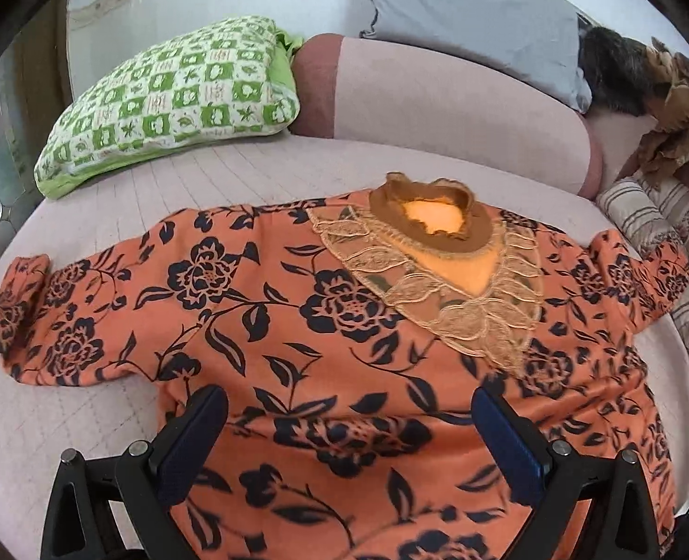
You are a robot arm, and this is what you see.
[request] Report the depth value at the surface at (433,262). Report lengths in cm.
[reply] 26.1cm.
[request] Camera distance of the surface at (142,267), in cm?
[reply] 20.0cm.
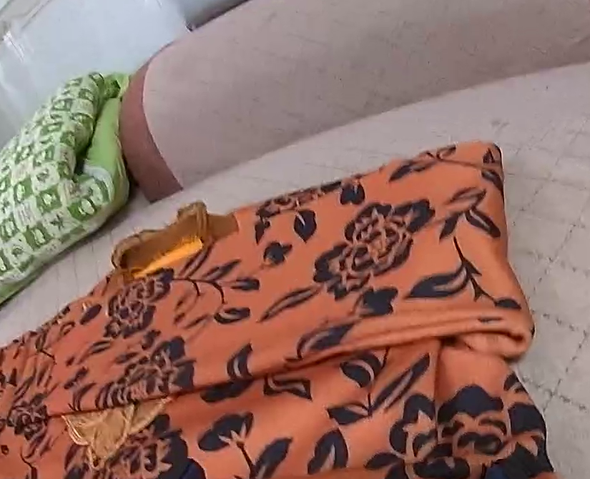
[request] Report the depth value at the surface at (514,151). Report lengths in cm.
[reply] 29.4cm.
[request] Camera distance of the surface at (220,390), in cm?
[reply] 21.6cm.
